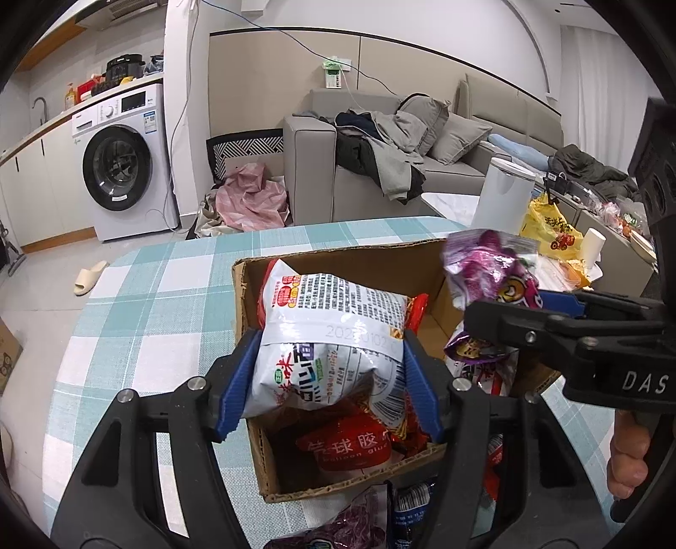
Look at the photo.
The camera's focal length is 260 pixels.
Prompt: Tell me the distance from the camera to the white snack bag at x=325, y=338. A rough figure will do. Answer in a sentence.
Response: The camera's distance to the white snack bag at x=325, y=338 comes out to 4 in.

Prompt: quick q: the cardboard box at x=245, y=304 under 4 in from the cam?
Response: No

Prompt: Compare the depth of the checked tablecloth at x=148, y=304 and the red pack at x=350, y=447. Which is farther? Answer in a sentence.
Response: Of the checked tablecloth at x=148, y=304 and the red pack at x=350, y=447, the more distant from the viewpoint is the checked tablecloth.

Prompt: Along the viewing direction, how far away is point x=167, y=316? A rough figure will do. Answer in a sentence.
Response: The camera's distance to point x=167, y=316 comes out to 13 in.

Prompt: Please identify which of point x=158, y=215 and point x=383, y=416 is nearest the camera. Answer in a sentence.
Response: The nearer to the camera, of point x=158, y=215 and point x=383, y=416, is point x=383, y=416.

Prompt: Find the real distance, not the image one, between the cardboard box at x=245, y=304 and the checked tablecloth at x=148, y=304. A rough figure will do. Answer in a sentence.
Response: The 3D distance between the cardboard box at x=245, y=304 and the checked tablecloth at x=148, y=304 comes to 10 in.

